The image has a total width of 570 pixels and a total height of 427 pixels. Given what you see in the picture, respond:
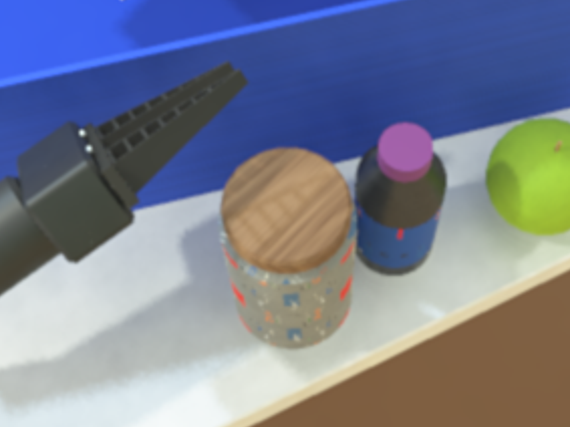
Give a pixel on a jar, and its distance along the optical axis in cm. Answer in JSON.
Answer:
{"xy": [289, 246], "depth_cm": 52.5}

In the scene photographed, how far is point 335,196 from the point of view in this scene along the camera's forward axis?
53.6 cm

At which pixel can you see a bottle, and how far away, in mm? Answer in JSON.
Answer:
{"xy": [397, 200], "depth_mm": 577}

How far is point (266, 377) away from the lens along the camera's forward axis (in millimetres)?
637

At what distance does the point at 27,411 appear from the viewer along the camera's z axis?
2.079 ft

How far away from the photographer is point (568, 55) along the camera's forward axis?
64.5 cm
